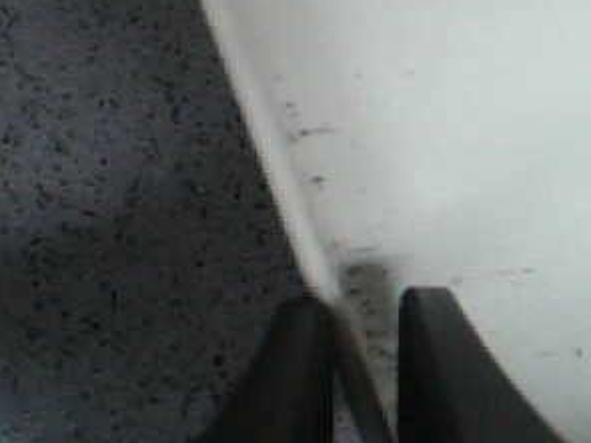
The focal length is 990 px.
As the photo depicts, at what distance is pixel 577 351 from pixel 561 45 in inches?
1.80

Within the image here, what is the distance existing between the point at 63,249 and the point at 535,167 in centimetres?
11.4

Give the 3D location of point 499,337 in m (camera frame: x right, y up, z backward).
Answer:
(0.029, -0.017, -0.144)

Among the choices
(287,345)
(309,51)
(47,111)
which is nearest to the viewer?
(287,345)

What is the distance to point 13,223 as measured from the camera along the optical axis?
0.217 meters

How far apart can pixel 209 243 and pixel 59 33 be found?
57mm

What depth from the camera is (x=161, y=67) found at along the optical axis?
0.222 meters

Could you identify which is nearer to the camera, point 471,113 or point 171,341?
point 471,113

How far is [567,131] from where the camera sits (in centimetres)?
14.7

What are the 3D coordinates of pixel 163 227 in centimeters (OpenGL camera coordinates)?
(-2.9, -0.1, -22.3)

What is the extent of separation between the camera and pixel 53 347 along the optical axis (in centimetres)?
21.9

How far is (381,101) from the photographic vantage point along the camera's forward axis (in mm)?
141

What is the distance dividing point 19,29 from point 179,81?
0.036m

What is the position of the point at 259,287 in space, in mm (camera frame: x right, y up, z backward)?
(-8, -15, -227)

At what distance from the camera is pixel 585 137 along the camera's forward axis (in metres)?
0.147

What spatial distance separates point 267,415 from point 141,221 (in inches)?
5.39

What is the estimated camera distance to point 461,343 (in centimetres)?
10.3

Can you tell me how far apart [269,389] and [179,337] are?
0.132m

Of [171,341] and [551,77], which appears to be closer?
[551,77]

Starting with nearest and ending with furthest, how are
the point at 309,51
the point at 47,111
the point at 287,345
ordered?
1. the point at 287,345
2. the point at 309,51
3. the point at 47,111

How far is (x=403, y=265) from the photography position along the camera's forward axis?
0.463 feet

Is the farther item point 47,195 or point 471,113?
point 47,195

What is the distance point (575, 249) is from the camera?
147 millimetres
